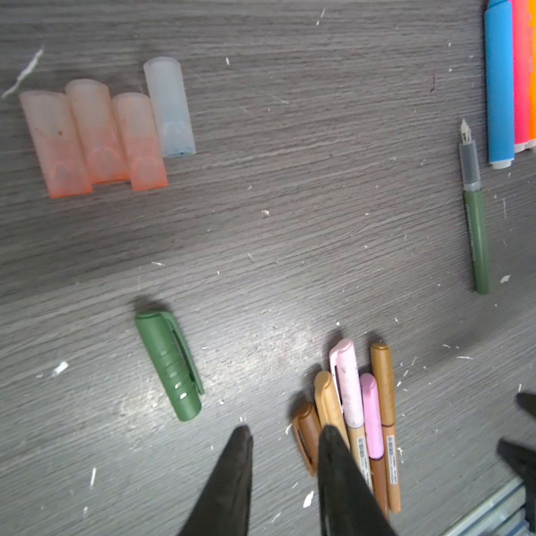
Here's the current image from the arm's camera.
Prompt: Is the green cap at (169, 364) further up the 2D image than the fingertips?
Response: yes

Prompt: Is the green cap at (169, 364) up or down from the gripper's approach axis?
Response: down

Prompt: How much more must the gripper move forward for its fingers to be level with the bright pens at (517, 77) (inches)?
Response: 7 inches

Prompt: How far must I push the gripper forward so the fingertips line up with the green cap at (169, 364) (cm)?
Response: 6 centimeters

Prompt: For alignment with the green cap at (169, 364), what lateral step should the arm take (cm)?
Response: left by 5 centimeters

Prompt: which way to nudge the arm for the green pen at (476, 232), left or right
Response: right

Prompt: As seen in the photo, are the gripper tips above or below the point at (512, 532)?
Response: above

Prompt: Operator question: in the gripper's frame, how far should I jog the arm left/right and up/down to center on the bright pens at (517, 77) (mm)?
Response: right by 167 millimeters, then up by 101 millimeters

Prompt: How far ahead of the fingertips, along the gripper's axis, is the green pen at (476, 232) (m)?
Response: 0.16 meters

